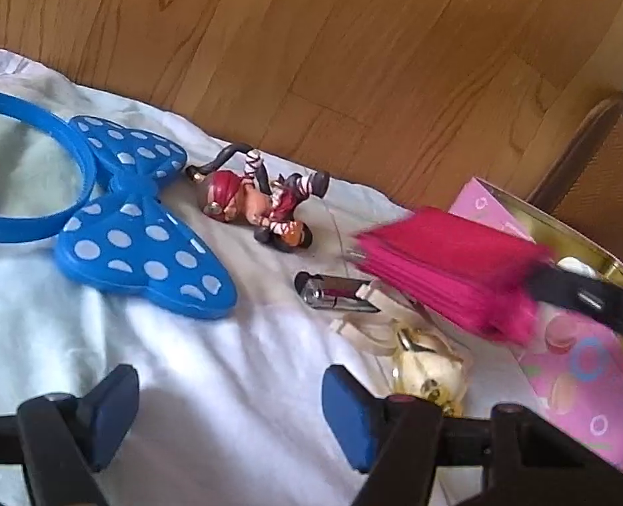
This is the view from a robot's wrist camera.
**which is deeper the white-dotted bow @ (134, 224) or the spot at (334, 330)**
the spot at (334, 330)

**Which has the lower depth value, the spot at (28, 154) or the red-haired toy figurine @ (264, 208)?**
the spot at (28, 154)

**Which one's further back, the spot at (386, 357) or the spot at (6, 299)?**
the spot at (386, 357)

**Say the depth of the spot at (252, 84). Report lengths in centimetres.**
40.9 centimetres

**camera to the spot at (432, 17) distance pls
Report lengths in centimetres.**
39.8 centimetres

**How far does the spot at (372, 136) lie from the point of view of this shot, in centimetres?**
46.5 centimetres

